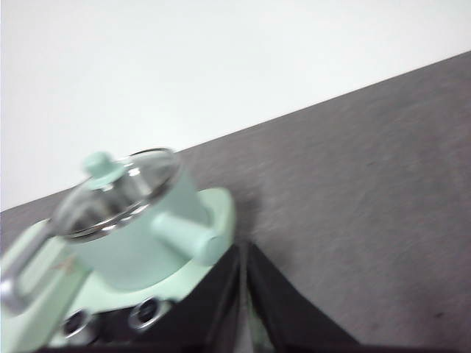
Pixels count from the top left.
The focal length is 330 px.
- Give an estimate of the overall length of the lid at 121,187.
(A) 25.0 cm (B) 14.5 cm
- B
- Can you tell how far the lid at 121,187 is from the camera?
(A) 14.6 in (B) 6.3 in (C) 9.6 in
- A
